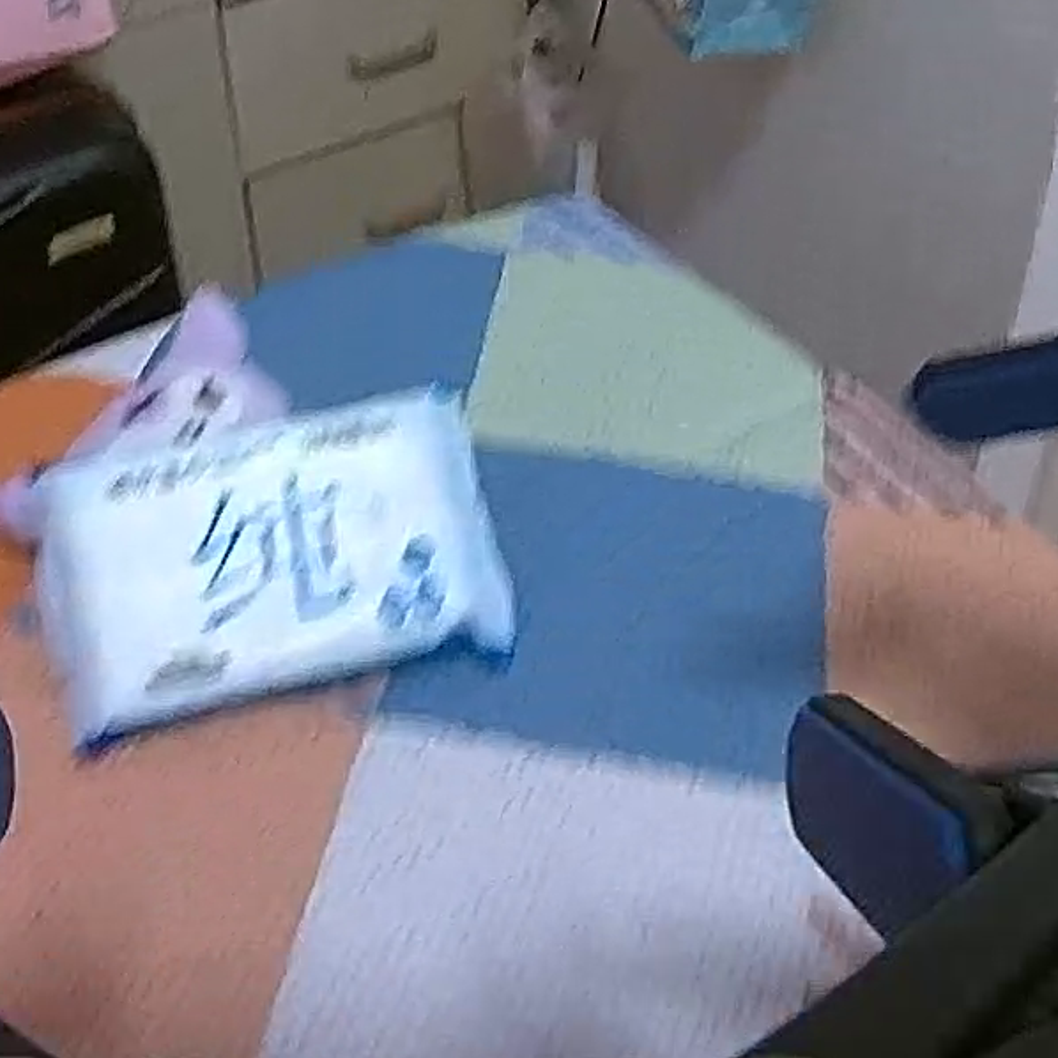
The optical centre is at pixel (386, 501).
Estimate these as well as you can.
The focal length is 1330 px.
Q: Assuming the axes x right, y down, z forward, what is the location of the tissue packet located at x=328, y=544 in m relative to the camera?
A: (-0.016, 0.038, 0.359)
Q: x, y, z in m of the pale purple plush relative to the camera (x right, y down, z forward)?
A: (-0.059, -0.006, 0.414)
